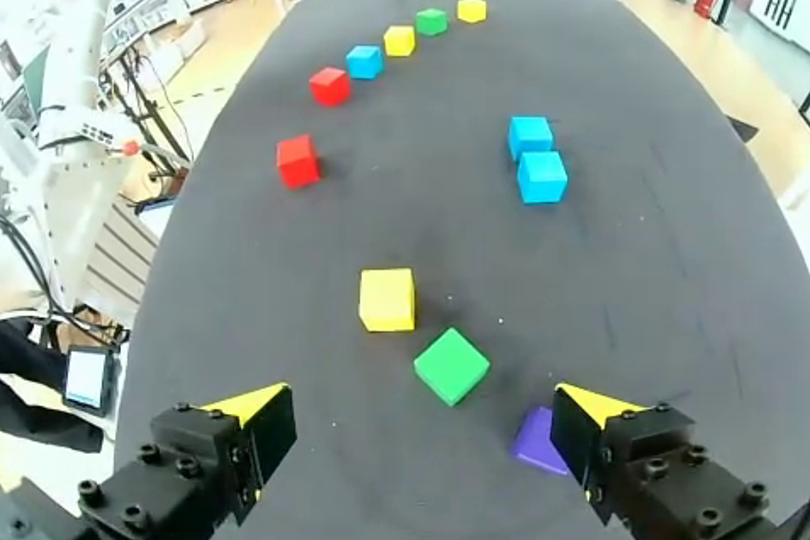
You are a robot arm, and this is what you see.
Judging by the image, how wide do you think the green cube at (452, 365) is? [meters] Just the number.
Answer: 0.033
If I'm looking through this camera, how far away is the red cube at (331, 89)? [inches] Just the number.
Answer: 13.1
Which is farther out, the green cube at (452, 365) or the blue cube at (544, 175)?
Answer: blue cube
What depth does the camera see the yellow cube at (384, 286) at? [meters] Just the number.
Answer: 0.211
